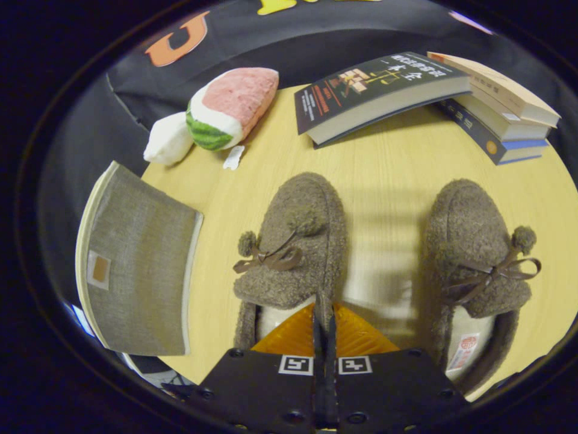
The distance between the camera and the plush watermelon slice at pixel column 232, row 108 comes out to 26.2cm.
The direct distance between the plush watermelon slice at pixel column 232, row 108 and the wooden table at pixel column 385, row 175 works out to 26.6cm.
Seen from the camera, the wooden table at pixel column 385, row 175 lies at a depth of 20.5cm.
